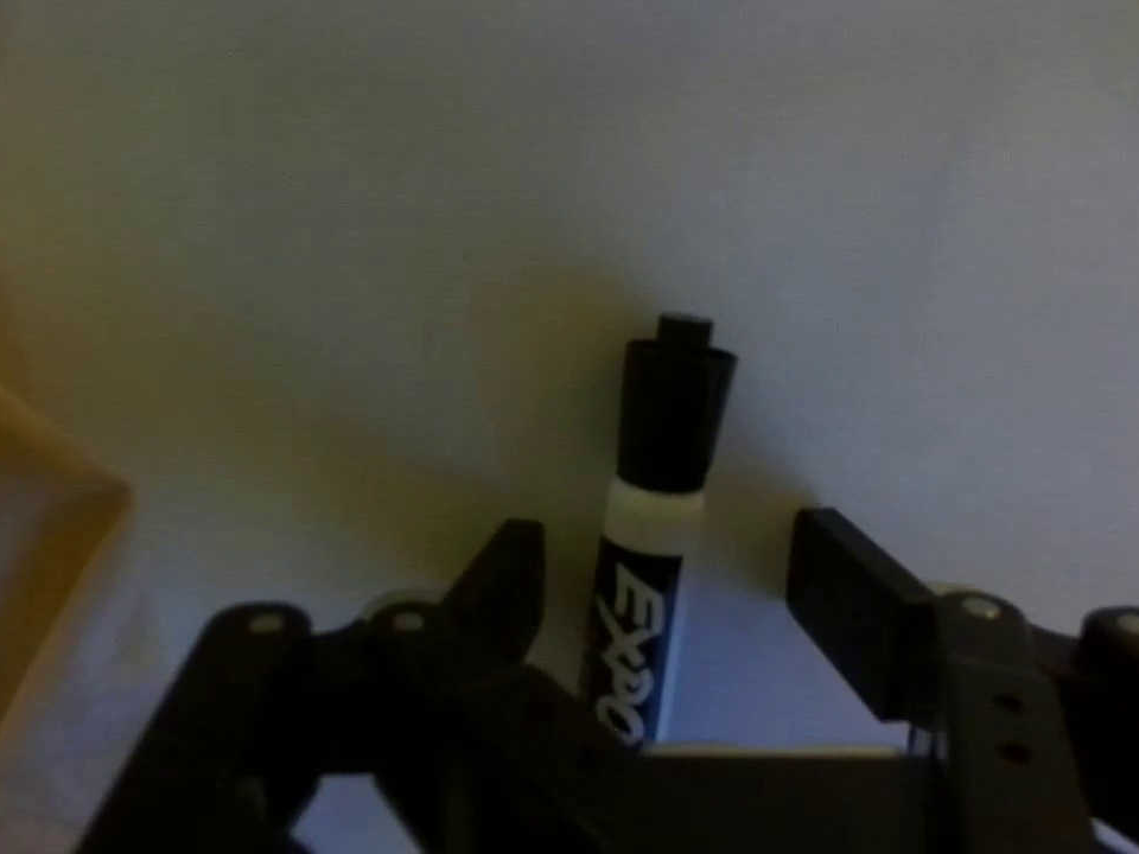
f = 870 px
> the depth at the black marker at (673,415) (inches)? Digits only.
5.5
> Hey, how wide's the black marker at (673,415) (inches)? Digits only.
0.6
